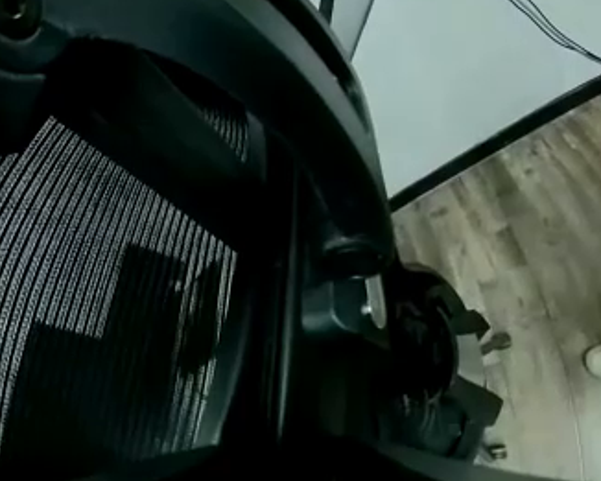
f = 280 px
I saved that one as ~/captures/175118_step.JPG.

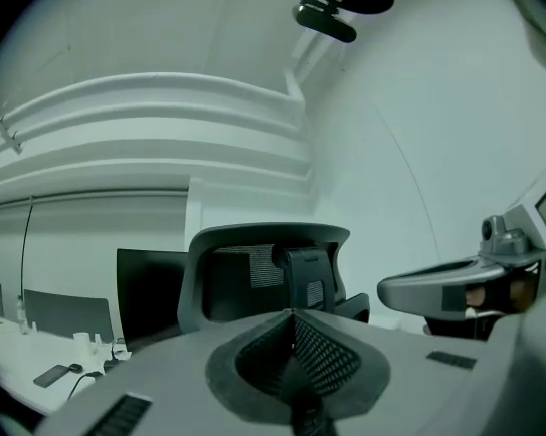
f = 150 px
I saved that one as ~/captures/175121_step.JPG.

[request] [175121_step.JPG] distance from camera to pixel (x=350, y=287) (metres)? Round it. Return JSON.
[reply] {"result_m": 0.95}
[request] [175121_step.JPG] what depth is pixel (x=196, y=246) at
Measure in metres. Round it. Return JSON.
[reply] {"result_m": 0.18}
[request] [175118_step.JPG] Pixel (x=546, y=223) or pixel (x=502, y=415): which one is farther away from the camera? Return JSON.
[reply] {"result": "pixel (x=546, y=223)"}
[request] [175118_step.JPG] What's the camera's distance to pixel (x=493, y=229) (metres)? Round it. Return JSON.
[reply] {"result_m": 0.94}
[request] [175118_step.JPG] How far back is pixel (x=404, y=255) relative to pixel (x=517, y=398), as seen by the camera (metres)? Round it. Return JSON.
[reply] {"result_m": 0.53}
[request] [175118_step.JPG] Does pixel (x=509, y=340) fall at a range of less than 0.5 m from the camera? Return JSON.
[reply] {"result": false}
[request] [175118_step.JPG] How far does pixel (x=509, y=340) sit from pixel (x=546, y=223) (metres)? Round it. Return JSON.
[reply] {"result_m": 0.42}
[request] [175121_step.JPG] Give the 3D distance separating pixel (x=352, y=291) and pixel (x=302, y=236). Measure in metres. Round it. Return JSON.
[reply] {"result_m": 1.03}
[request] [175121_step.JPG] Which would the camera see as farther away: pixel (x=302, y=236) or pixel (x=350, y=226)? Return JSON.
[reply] {"result": "pixel (x=350, y=226)"}
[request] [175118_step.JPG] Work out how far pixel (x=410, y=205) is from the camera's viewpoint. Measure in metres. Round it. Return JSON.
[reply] {"result_m": 1.26}
